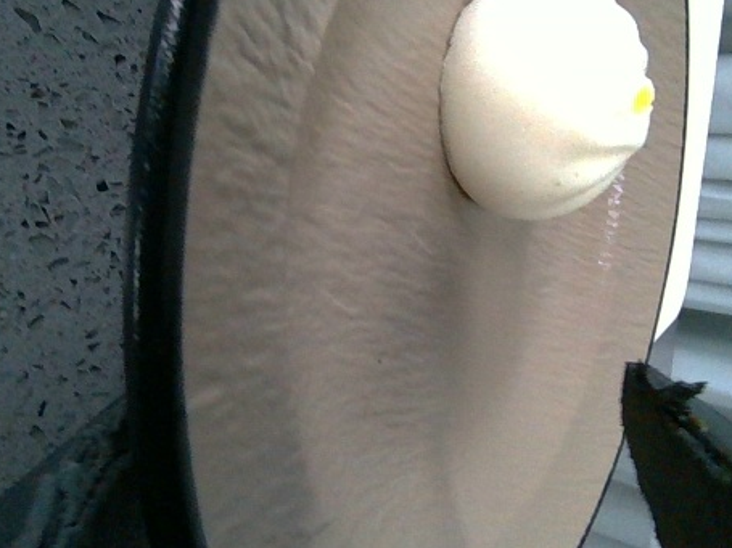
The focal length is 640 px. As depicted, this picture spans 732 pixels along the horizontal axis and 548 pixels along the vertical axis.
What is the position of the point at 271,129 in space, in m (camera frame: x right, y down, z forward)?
(-0.012, -0.018, 0.079)

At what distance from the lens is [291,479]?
97 mm

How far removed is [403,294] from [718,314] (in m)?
0.516

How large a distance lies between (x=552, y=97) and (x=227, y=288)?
0.082 meters

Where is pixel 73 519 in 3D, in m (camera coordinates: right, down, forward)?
(-0.030, 0.025, 0.066)

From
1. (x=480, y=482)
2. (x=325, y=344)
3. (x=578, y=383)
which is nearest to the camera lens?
(x=325, y=344)

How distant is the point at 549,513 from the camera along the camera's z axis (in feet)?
0.623

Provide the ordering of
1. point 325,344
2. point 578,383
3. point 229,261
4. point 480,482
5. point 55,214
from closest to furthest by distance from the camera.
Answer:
point 229,261 < point 55,214 < point 325,344 < point 480,482 < point 578,383

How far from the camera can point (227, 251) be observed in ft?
0.231

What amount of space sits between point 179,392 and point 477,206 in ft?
0.369

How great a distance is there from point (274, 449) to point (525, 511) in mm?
119

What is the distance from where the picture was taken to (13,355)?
0.096 metres

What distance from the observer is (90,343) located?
106mm

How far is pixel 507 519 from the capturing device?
0.578 feet

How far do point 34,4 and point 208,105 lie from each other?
0.161 ft

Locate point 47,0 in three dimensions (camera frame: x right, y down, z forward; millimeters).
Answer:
(-48, -41, 92)

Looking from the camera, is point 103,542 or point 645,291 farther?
point 645,291

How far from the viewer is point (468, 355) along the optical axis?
17.4 cm

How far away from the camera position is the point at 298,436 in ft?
0.340

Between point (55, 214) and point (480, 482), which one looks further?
point (480, 482)

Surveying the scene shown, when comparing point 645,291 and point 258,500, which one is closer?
point 258,500

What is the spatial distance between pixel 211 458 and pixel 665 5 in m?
0.193

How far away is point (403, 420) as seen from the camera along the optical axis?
0.485ft
